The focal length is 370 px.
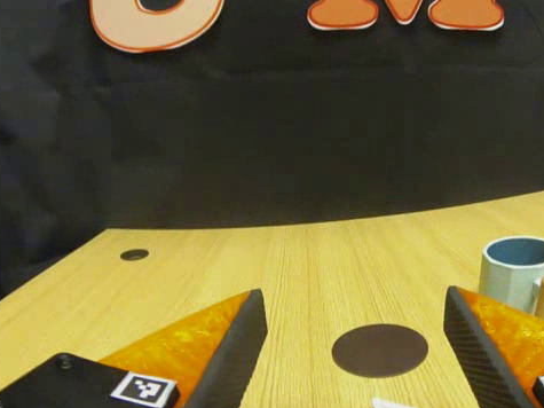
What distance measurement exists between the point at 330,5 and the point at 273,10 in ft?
0.341

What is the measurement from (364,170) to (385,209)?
102 millimetres

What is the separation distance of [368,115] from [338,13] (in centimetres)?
22.0

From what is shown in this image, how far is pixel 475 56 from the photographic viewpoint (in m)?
0.564

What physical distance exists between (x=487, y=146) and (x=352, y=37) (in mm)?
369

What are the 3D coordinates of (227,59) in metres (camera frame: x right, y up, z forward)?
(-0.090, 0.290, 0.613)

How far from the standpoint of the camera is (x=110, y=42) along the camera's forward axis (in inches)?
22.91

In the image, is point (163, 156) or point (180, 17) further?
point (163, 156)

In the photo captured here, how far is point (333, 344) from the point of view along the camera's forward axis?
1.146 feet

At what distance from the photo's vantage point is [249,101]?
64.5 centimetres

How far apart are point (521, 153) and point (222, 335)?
2.492ft

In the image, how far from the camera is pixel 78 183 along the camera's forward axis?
2.413 feet

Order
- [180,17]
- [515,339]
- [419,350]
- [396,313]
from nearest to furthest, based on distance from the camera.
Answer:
1. [515,339]
2. [419,350]
3. [396,313]
4. [180,17]

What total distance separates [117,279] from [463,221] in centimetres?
58.6

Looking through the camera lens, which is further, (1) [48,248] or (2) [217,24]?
(1) [48,248]

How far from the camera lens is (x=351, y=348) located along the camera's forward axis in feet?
1.106

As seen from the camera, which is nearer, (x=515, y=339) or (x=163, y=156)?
(x=515, y=339)

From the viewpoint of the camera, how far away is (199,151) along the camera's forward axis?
693 millimetres

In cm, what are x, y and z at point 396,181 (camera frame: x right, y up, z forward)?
(24.1, 4.6, 68.0)

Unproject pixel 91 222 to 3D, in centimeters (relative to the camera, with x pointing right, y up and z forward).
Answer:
(-41.5, -6.6, 76.9)

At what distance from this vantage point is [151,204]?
0.749 meters

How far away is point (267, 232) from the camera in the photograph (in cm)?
67.2

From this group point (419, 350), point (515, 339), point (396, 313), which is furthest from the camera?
point (396, 313)
